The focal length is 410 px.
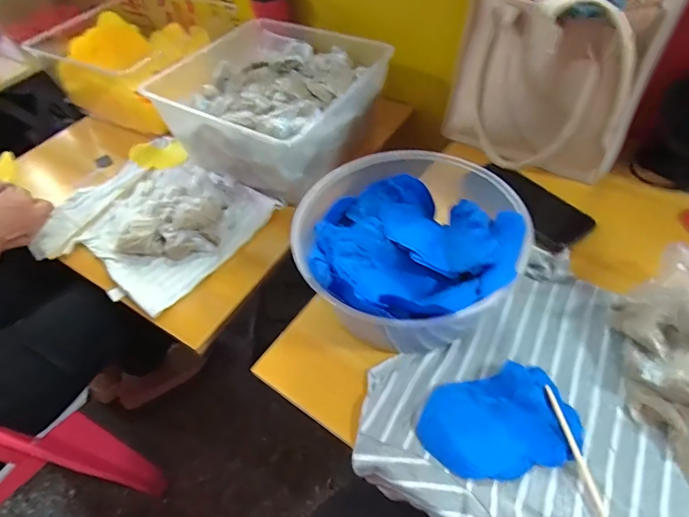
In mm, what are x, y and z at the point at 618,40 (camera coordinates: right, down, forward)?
(262, -208, 398)

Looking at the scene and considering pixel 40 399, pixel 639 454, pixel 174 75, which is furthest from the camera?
pixel 174 75

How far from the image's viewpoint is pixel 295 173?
1.942 ft

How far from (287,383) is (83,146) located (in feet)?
2.556

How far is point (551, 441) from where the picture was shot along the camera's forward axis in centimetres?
35.9

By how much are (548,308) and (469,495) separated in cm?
21.3

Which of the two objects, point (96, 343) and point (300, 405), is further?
point (96, 343)

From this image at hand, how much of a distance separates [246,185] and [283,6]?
377 mm

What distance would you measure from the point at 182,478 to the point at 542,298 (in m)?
0.842

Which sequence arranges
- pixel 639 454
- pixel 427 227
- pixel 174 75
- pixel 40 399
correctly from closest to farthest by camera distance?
pixel 639 454, pixel 427 227, pixel 40 399, pixel 174 75

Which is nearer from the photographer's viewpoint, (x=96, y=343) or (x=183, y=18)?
(x=96, y=343)

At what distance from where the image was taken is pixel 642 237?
51.5 centimetres

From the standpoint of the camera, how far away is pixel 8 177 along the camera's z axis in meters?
0.687

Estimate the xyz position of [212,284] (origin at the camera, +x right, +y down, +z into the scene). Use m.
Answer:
(-0.187, 0.037, 0.585)

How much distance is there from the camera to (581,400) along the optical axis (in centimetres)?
38.7

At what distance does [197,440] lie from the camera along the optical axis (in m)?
0.939

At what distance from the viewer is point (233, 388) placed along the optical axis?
96.9 centimetres

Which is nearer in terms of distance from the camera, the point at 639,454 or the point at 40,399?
the point at 639,454

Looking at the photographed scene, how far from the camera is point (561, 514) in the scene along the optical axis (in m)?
0.330

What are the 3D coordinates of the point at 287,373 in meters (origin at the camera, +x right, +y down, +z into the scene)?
(-0.060, 0.122, 0.441)

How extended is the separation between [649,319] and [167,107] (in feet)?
2.219

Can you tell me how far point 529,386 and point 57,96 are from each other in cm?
138.2

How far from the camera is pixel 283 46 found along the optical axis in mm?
763
